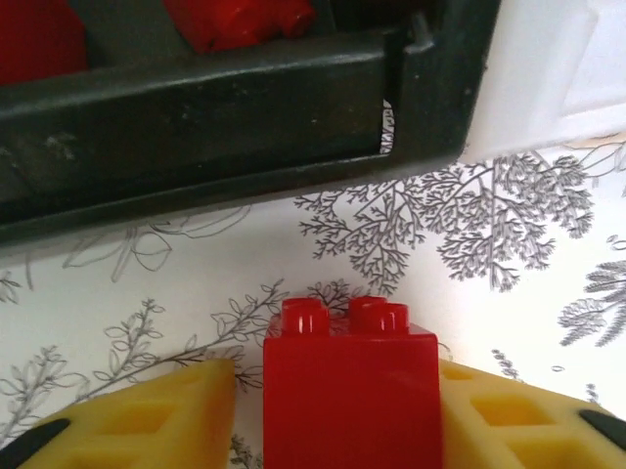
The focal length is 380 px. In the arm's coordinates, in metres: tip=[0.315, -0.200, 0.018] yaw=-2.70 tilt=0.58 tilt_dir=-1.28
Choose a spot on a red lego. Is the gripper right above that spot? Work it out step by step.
Red lego: at (350, 386)
Going straight down, the gripper lands at: (323, 374)
Error right in the image ~ 0.002 m
Error up in the image ~ 0.004 m
Image right, in the arm's axes = (cos(yaw), sin(yaw)) = (cos(-2.70), sin(-2.70)) = (-0.904, -0.427)
Image up, in the arm's axes = (-sin(yaw), cos(yaw)) = (0.427, -0.904)
Move = error right * image right + error up * image up = 0.002 * (-0.904, -0.427) + 0.004 * (0.427, -0.904) = (0.000, -0.004) m
New position = tip + move = (0.315, -0.200) + (0.000, -0.004) = (0.315, -0.204) m
Length of the move = sqrt(0.000**2 + (-0.004)**2) = 0.004 m
Lined up (within 0.02 m)? 0.004 < 0.02, so yes
